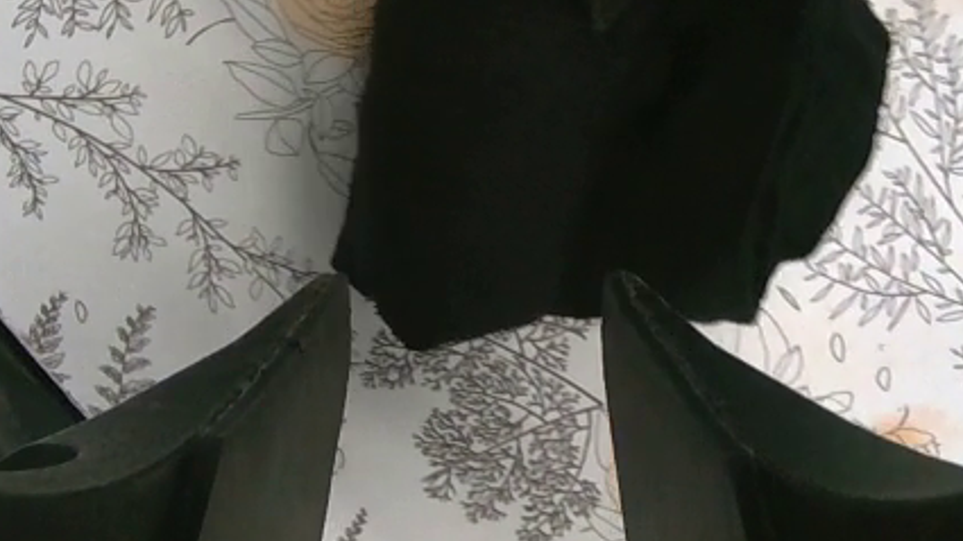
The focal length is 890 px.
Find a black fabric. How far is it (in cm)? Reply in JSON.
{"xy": [687, 148], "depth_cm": 18.2}
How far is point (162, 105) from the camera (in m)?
0.202
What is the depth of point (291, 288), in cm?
20.9
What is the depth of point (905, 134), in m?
0.220
